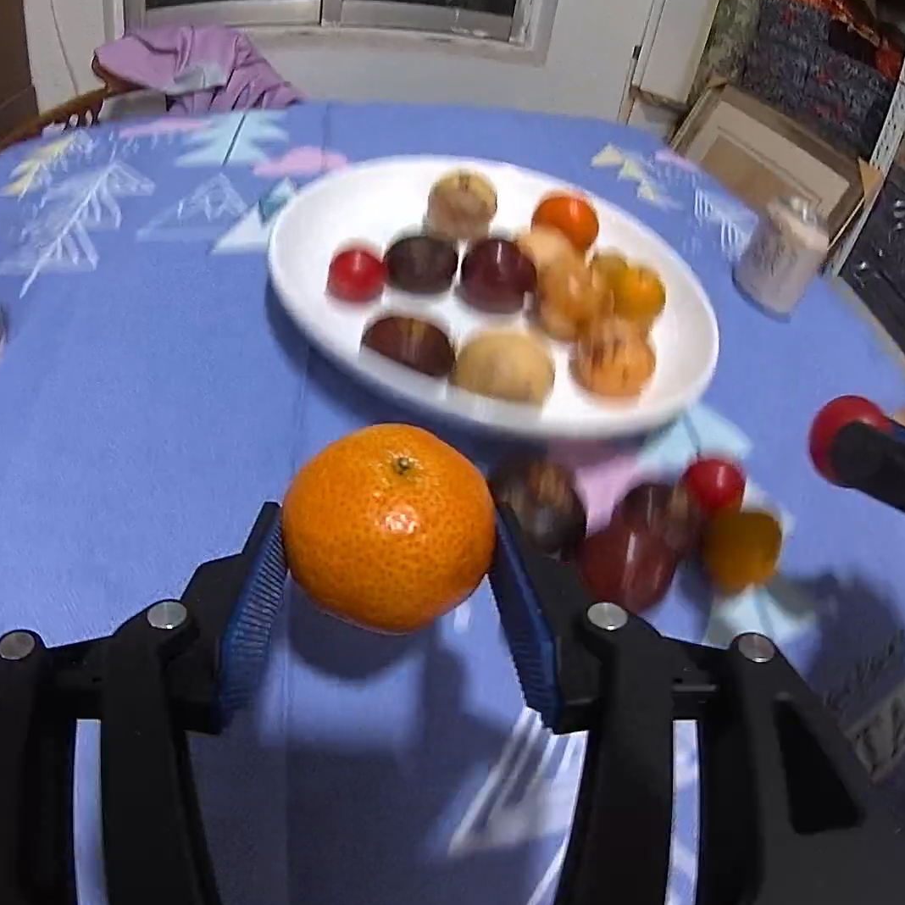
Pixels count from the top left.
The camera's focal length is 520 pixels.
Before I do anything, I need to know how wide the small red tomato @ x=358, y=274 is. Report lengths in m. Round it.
0.03
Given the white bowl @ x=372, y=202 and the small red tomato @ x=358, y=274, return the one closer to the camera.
small red tomato
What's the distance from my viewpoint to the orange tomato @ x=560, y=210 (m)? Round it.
0.30
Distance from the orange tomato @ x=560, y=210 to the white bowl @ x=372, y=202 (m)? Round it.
0.12
